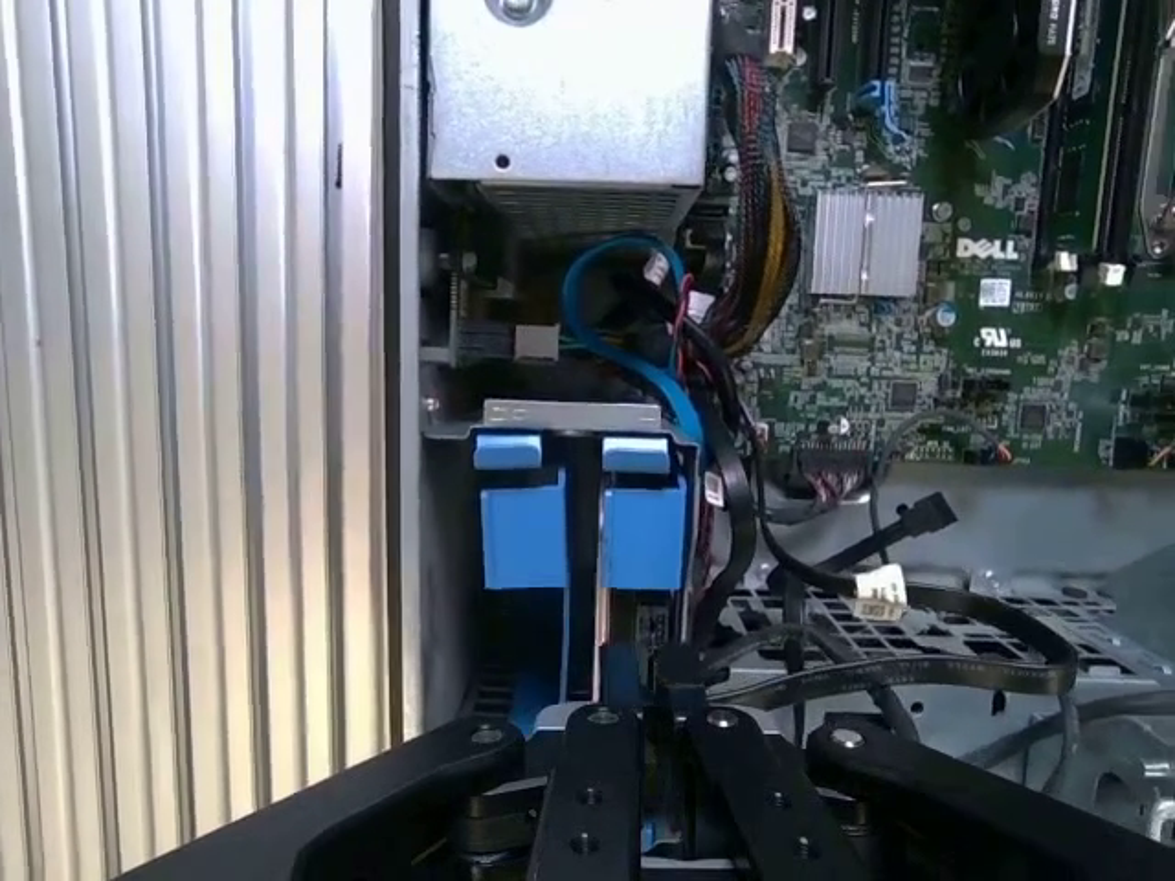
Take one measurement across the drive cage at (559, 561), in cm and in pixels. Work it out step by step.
Physical size: about 5.5 cm
Edge pixels: (479, 568), (695, 550)
Size in the image = sqrt((695 - 479)^2 + (568 - 550)^2) = 217 px
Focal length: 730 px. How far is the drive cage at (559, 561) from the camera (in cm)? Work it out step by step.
Depth = focal length * physical size / size in the image = 730 * 5.5 / 217 = 18.5 cm
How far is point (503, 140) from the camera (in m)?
0.162
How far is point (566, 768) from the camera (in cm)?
9.7
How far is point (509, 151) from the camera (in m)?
0.162
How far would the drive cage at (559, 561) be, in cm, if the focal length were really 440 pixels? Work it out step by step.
Depth = focal length * physical size / size in the image = 440 * 5.5 / 217 = 11.2 cm
